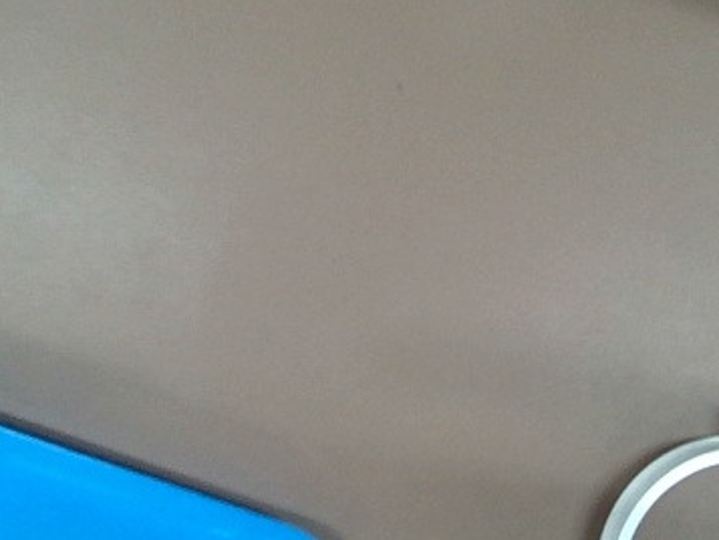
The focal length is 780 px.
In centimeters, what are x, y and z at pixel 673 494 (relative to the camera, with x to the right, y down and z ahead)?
(19.1, 13.7, 46.0)

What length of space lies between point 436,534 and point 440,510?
0.048ft

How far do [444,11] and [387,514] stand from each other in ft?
0.970

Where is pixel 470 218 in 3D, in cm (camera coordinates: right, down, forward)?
(6.5, -3.0, 45.9)

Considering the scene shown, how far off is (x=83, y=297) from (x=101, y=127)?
96 mm

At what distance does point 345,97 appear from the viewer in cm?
45.7

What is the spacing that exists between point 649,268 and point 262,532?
27.2 centimetres

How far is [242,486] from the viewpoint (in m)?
0.448

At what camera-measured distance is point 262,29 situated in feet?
1.496

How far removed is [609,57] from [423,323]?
0.629 ft

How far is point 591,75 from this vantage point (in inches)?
18.29

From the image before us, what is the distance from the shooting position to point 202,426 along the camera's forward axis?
1.469 feet

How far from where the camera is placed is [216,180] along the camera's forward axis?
0.452 m

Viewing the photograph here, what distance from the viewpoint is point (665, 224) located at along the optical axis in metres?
0.464

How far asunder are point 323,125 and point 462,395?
0.176 meters

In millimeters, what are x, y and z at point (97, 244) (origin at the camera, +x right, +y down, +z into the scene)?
(-148, -14, 448)

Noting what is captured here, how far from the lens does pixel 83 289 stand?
1.466 feet

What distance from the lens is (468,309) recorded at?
0.457 meters
